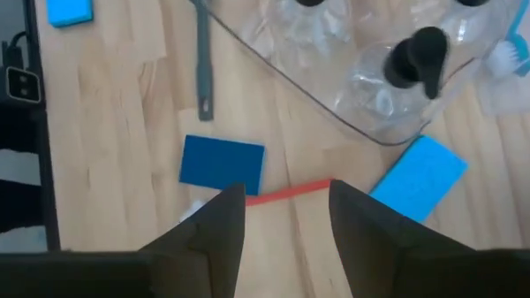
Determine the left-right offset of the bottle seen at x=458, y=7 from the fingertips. I'd say 13.2 centimetres to the right.
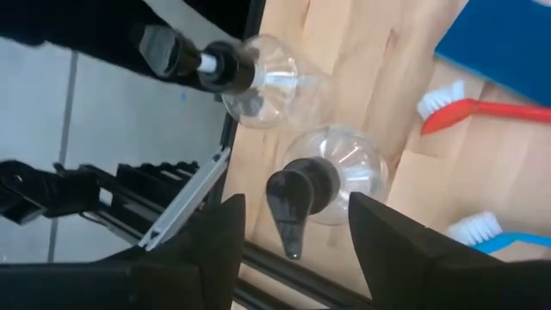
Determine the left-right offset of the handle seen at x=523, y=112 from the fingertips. I'd say 19.3 centimetres to the right.
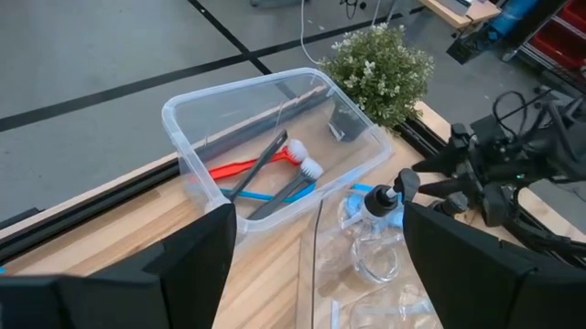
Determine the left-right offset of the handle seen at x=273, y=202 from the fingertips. I'd say 4.5 centimetres to the left.
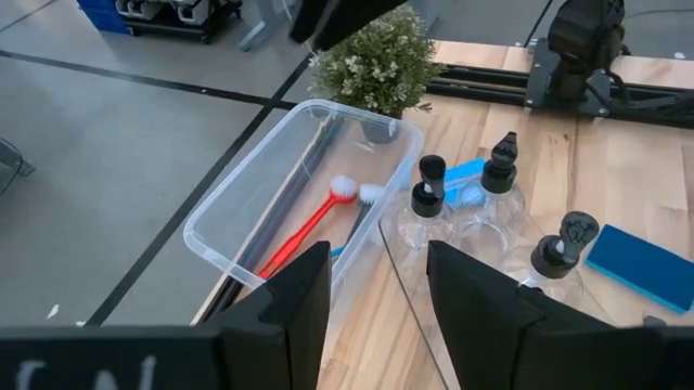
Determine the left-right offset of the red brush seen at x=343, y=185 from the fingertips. I'd say 2.2 centimetres to the left.
